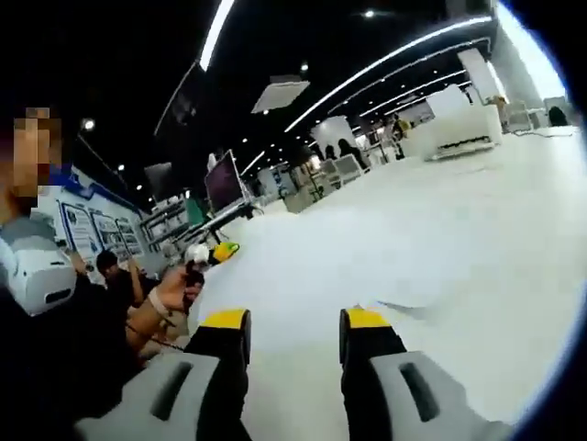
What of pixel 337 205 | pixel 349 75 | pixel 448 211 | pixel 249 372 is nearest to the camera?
pixel 249 372

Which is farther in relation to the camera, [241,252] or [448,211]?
[241,252]

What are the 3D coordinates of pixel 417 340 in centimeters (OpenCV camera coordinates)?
(8.7, 8.2, 9.7)

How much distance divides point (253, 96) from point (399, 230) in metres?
3.833

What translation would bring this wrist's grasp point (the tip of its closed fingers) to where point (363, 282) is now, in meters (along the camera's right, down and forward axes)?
(0.066, 0.010, 0.071)

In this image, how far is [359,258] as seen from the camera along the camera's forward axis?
9.88 inches

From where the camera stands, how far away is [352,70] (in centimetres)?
314.5

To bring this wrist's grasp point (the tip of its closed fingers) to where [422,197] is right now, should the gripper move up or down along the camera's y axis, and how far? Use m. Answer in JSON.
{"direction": "up", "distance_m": 0.110}

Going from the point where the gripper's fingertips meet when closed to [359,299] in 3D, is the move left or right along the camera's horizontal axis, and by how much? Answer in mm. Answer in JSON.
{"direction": "right", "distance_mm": 54}

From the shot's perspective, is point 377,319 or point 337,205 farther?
point 337,205

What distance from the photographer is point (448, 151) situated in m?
0.521

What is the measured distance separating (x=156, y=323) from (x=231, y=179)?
0.685 m

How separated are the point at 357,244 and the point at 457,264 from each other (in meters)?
0.169

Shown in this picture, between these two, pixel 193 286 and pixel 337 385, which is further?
pixel 193 286

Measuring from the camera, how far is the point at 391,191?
48.6 cm

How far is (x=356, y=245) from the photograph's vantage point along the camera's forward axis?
11.53 inches

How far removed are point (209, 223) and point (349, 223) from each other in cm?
52.2

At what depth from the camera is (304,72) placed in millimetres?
2719

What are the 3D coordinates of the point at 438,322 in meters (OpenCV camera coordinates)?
(0.106, 0.073, 0.099)

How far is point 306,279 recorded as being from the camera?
264 millimetres

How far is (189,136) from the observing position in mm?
824

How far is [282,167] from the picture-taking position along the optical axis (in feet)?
17.726

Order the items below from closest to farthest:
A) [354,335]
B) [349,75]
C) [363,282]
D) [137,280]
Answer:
1. [354,335]
2. [363,282]
3. [137,280]
4. [349,75]

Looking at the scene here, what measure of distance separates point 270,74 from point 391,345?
3601 mm

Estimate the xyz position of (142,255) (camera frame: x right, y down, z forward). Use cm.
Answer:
(-317.0, 68.1, 310.5)

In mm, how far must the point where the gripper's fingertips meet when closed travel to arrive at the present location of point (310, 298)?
98

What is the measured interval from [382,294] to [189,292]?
1.161 ft
